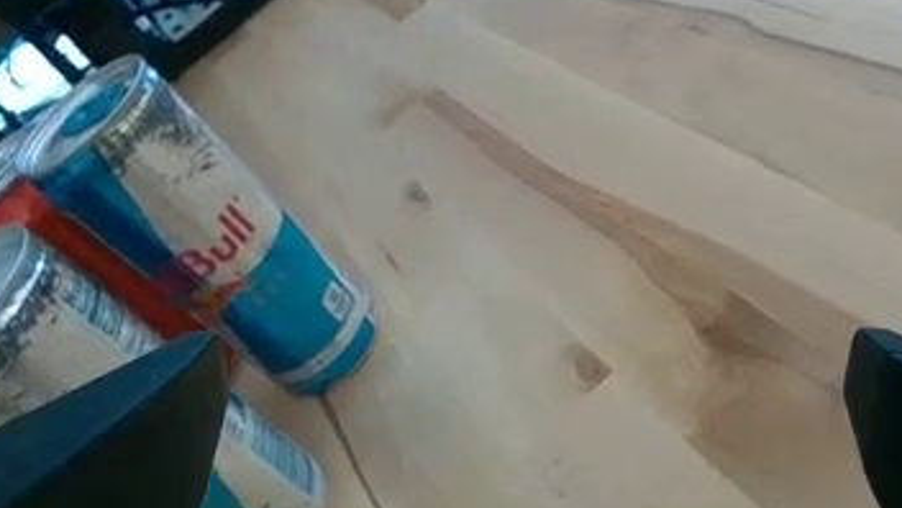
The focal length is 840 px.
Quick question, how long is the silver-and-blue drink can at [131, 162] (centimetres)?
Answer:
13.8 cm
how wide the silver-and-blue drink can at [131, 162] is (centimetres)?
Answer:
4.7 cm
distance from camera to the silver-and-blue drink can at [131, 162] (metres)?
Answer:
0.251 m
